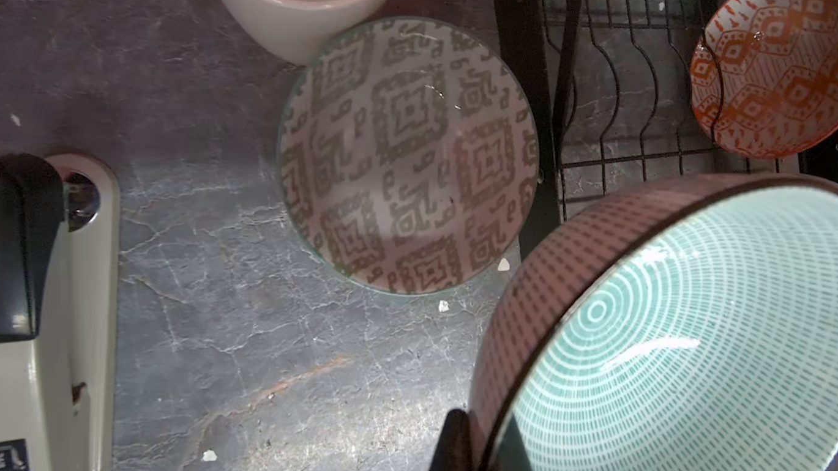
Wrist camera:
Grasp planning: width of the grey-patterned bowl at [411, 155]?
0.119 meters
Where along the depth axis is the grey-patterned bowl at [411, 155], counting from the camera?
It's about 0.235 meters away.
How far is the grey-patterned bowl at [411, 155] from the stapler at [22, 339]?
Best guess: 0.172 meters.
